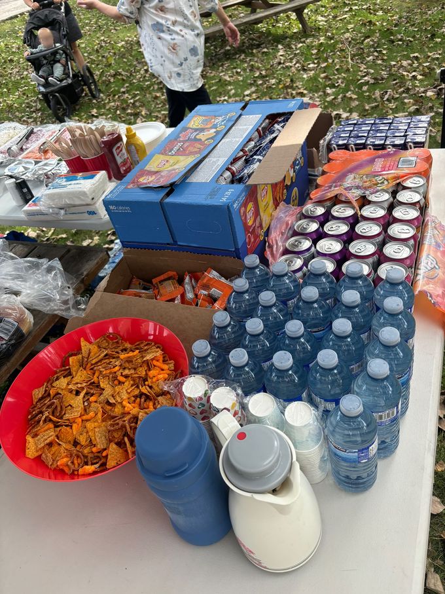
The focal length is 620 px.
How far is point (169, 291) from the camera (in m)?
1.67
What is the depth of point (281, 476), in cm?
102.8
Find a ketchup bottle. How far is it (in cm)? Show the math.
Pixel: (116, 155)
Edges: (109, 133), (123, 178)
Size in the image = √((123 - 109)² + (178 - 133)²) = 47 px
Physical size ≈ 14.6 cm
Depth = focal length × physical size / size in the image = 620 × 14.6 / 47 = 192.6 cm
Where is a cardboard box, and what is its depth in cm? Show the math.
Pixel: (210, 200)
Edges: (120, 239), (322, 125)
Size in the image = √((322 - 120)² + (239 - 125)²) = 232 px
Physical size ≈ 60.0 cm
Depth = focal length × physical size / size in the image = 620 × 60.0 / 232 = 160.3 cm
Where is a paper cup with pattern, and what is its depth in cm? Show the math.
Pixel: (226, 403)
Edges: (212, 391), (245, 420)
Size in the image = √((245 - 212)² + (420 - 391)²) = 44 px
Physical size ≈ 8.2 cm
Depth = focal length × physical size / size in the image = 620 × 8.2 / 44 = 115.5 cm
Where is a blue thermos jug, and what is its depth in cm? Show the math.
Pixel: (184, 475)
Edges: (155, 410), (214, 541)
Size in the image = √((214 - 155)² + (541 - 410)²) = 144 px
Physical size ≈ 24.7 cm
Depth = focal length × physical size / size in the image = 620 × 24.7 / 144 = 106.3 cm
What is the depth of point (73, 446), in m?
1.31
